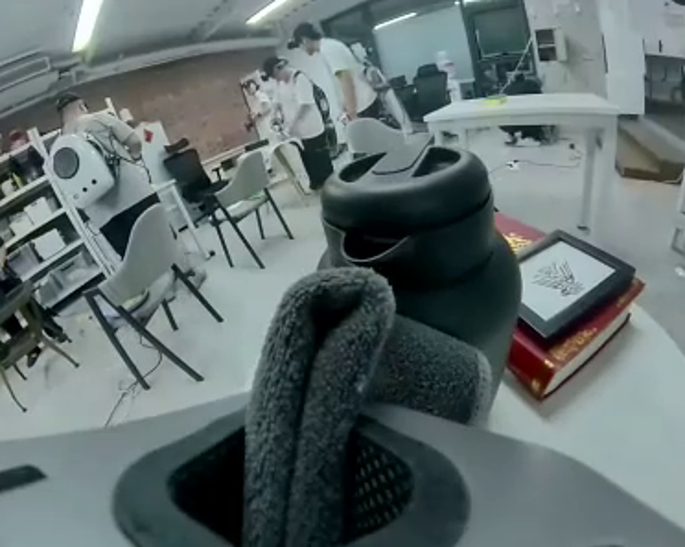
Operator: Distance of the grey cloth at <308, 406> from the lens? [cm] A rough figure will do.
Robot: The camera is 7 cm from the grey cloth at <308, 406>.
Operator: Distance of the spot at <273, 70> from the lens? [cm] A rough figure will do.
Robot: The camera is 227 cm from the spot at <273, 70>.
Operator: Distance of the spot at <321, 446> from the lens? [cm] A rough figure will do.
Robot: The camera is 7 cm from the spot at <321, 446>.
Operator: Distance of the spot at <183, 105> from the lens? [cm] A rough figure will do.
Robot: The camera is 354 cm from the spot at <183, 105>.
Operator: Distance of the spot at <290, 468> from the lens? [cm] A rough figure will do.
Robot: The camera is 7 cm from the spot at <290, 468>.
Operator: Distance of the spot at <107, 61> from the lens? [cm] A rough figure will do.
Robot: The camera is 235 cm from the spot at <107, 61>.
